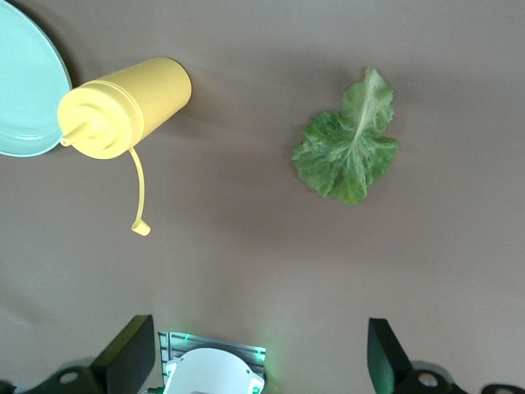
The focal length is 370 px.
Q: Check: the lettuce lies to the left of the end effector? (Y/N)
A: N.
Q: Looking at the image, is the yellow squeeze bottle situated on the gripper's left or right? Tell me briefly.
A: Left, judging by the image.
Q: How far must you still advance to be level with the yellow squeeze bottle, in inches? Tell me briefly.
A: 5.6 inches more.
